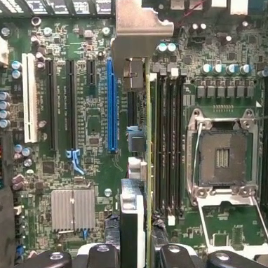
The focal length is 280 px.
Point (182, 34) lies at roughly 283 millimetres from the camera.
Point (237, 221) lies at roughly 304 millimetres from the camera.
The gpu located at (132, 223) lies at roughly 124 millimetres from the camera.
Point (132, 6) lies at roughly 123 millimetres from the camera.
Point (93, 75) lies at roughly 272 millimetres from the camera.
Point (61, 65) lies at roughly 276 millimetres from the camera.
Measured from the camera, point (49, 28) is 273 millimetres away.
